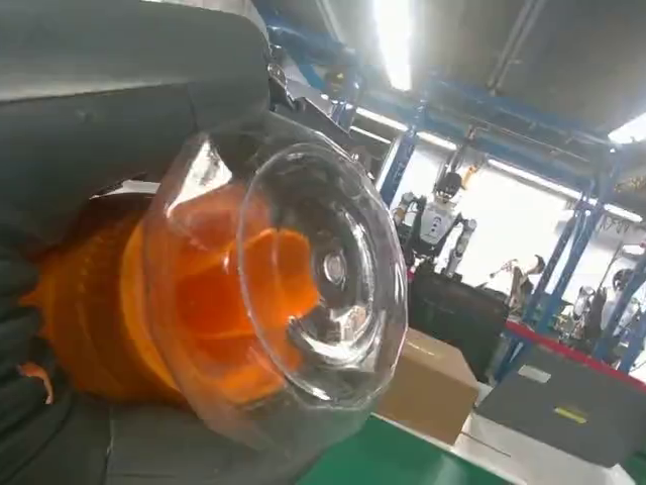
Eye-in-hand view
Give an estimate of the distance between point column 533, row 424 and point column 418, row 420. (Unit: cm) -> 32.2
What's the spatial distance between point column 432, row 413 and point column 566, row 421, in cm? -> 34.4
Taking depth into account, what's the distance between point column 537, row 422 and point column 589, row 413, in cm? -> 10.3
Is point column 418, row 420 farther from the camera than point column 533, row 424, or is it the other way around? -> point column 533, row 424
